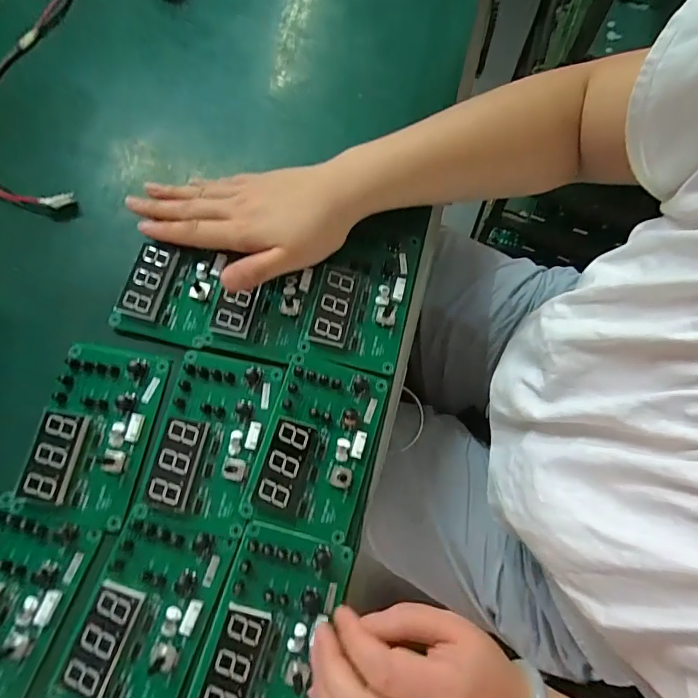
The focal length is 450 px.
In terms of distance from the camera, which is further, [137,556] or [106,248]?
[106,248]

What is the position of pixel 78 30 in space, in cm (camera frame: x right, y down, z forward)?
(-25.8, -30.5, 43.6)

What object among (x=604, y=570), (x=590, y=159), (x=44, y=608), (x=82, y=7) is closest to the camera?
(x=604, y=570)

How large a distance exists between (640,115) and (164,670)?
0.437 m

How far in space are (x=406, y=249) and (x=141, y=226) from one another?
0.212 metres

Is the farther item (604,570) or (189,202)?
(189,202)

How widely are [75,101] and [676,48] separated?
0.514 m

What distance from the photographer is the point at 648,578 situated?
0.228 meters

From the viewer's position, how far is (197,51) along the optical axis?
1.454ft

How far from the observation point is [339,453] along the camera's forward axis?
0.332 metres

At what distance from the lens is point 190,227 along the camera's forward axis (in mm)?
351

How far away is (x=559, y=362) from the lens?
0.309m

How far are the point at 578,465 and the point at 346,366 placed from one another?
172 mm

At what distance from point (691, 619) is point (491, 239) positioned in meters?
0.891

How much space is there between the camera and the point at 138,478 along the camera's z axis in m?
0.328

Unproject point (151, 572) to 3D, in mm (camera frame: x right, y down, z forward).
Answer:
(-130, 148, 312)

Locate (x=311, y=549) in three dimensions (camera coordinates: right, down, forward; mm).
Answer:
(-25, 137, 318)

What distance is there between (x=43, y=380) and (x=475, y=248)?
1.590 ft

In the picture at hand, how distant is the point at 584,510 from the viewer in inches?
10.60

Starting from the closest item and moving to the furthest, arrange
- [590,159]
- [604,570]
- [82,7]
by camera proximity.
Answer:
[604,570] → [590,159] → [82,7]

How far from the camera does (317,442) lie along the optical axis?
0.335 metres

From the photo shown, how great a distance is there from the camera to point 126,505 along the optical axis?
0.327m

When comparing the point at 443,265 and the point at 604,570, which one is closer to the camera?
the point at 604,570
